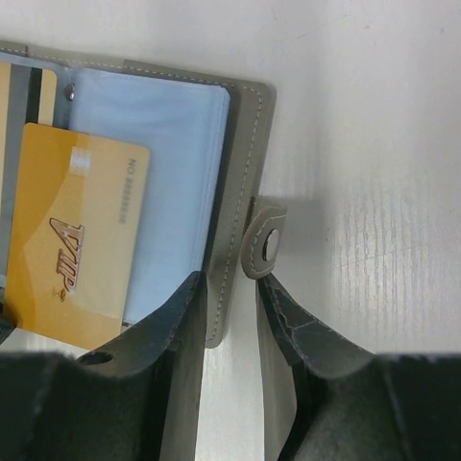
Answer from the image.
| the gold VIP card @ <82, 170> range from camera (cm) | 15.9 |
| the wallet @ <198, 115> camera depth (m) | 0.148 |
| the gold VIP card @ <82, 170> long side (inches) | 3.3 |
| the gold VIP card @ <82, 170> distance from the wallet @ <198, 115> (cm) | 5.0 |
